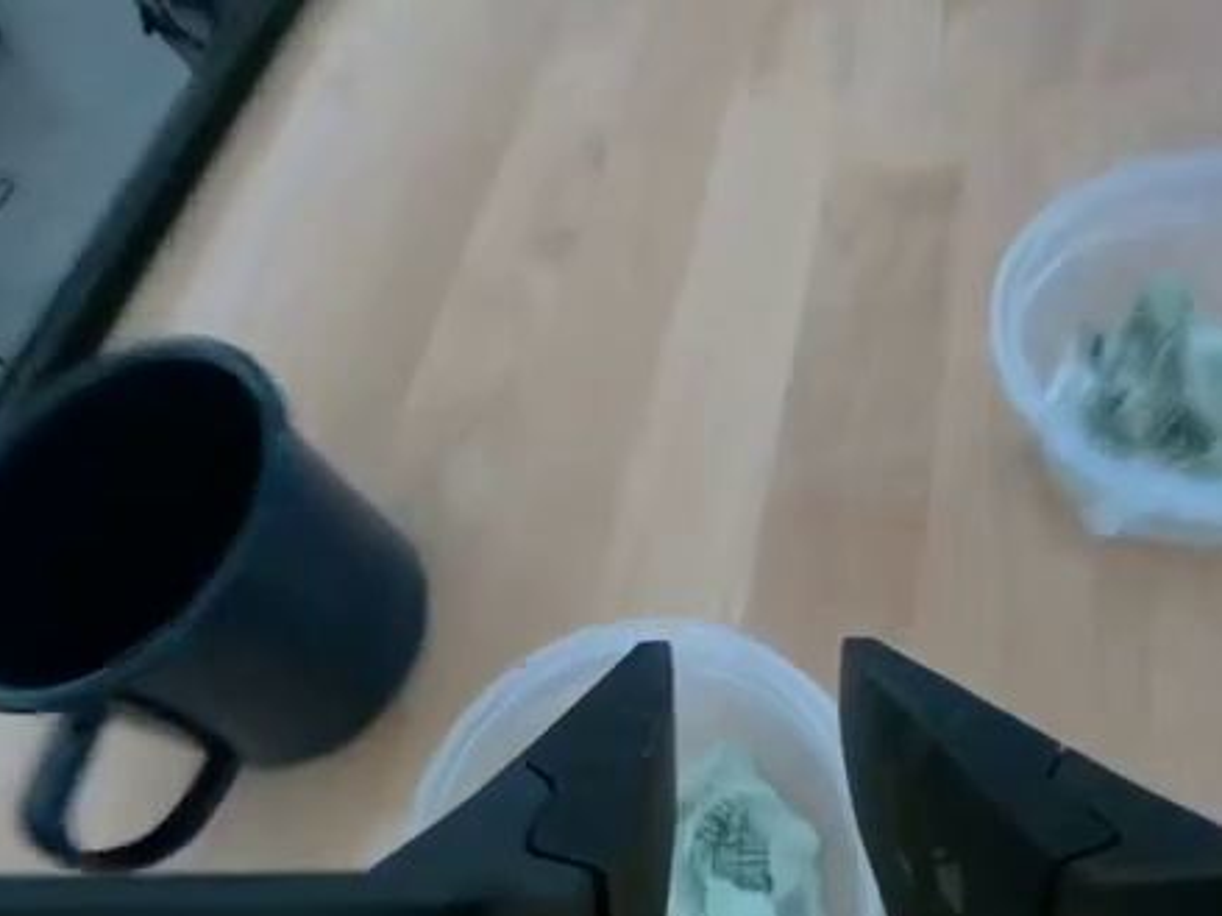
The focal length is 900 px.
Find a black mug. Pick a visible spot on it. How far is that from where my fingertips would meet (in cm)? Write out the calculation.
Where the fingertips would meet: pixel (751, 669), depth ≈ 11.0 cm
Black mug: pixel (168, 583), depth ≈ 28.6 cm
Ahead = object depth − fingertip depth = 28.6 − 11.0 = 17.6 cm
Right of the fingertips ≈ -16.9 cm
Down from the fingertips ≈ 0.4 cm
Distance = √(ahead² + right² + down²) = √(17.6² + (-16.9)² + 0.4²) = 24.4 cm
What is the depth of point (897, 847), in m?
0.085
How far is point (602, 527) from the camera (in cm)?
28.6
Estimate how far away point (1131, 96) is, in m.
0.321
